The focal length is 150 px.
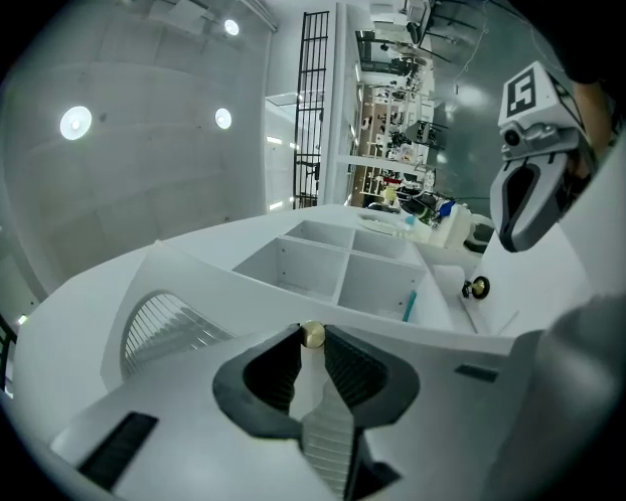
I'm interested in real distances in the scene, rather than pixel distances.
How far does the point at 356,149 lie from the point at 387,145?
2.814ft

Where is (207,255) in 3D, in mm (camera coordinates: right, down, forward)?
(-716, 32, 909)

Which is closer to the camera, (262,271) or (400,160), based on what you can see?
(262,271)

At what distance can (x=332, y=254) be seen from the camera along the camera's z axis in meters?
0.580

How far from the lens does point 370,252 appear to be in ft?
2.600

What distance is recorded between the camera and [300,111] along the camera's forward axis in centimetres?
355.3

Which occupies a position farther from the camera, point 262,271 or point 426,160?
point 426,160

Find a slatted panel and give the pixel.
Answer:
(166, 327)

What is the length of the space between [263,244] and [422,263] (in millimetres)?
628

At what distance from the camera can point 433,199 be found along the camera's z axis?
122.2 cm

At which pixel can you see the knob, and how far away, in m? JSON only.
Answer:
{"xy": [312, 335], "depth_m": 0.101}

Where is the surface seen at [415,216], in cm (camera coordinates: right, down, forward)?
(117.2, -38.5, 153.1)

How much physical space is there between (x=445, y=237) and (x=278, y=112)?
5330 millimetres

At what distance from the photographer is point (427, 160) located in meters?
2.669

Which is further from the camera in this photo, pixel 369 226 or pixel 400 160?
pixel 400 160

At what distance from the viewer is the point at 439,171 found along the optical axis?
5.901 feet

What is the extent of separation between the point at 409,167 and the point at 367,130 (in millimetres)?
1571

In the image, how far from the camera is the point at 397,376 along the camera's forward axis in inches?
1.79

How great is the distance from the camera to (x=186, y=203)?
2903 millimetres
